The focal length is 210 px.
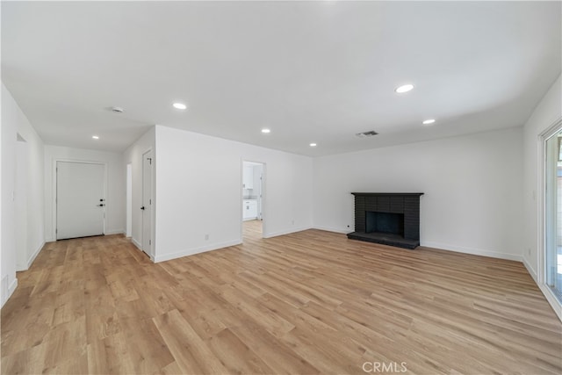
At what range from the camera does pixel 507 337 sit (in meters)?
1.83

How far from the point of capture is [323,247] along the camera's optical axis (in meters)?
4.79

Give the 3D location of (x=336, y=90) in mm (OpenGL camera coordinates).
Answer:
(635, 1100, -2393)

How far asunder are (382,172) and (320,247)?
2636 mm

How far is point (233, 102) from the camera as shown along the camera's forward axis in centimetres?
270

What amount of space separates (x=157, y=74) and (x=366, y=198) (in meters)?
5.22

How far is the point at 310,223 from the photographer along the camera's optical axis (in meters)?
7.18

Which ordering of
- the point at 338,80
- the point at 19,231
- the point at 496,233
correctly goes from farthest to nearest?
the point at 496,233, the point at 19,231, the point at 338,80

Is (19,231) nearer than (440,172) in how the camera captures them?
Yes

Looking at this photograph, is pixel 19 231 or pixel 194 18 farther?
pixel 19 231

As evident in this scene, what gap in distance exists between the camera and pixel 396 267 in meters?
3.49

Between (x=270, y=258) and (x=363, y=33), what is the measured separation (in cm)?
357

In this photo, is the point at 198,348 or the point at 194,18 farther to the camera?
the point at 198,348

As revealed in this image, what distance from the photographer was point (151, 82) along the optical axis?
87.5 inches

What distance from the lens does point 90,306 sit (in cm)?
231

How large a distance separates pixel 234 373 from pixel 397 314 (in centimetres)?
168

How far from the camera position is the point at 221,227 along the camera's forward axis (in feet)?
15.4

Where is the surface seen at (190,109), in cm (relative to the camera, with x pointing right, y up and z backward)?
(-128, 110, -296)

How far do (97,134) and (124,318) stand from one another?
399 centimetres

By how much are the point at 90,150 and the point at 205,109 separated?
5243 millimetres

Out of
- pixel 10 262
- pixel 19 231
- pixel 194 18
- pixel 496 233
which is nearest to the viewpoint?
pixel 194 18

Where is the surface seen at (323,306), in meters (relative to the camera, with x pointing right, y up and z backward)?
(0.47, -1.32, -2.34)

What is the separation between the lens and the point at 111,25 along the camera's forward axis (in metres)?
1.44
